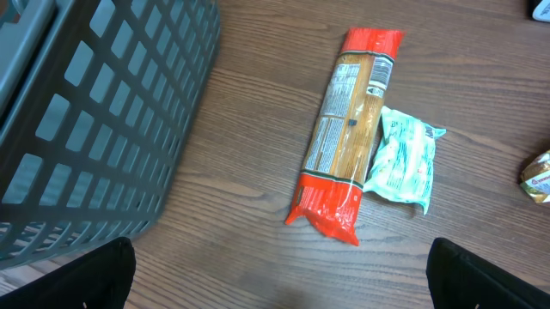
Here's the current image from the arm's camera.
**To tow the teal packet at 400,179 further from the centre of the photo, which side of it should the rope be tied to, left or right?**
Right

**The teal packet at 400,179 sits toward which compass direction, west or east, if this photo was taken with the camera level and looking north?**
East

